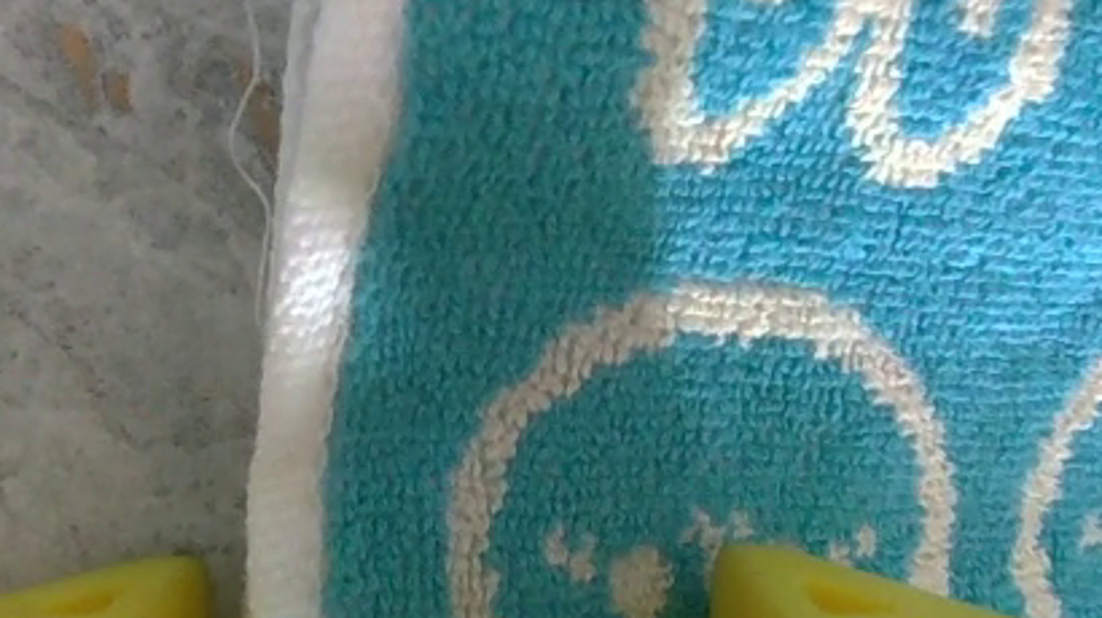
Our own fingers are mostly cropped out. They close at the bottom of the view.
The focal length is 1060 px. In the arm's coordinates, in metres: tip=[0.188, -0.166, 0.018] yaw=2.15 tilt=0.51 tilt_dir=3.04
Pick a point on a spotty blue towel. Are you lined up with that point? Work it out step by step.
Spotty blue towel: at (786, 154)
Going straight down, the gripper lands at: (458, 605)
Gap right in the image ~ 0.026 m
Gap up in the image ~ 0.040 m
Image right, in the arm's axes = (cos(yaw), sin(yaw)) = (cos(2.15), sin(2.15)) = (-0.547, 0.837)
Image up, in the arm's axes = (-sin(yaw), cos(yaw)) = (-0.837, -0.547)
Move = gap right * image right + gap up * image up = 0.026 * (-0.547, 0.837) + 0.040 * (-0.837, -0.547) = (-0.048, 0.000) m
New position = tip + move = (0.188, -0.166) + (-0.048, 0.000) = (0.140, -0.166) m
Distance to move = sqrt((-0.048)**2 + 0.000**2) = 0.048 m
Lined up (within 0.02 m)? 0.048 >= 0.02, so no
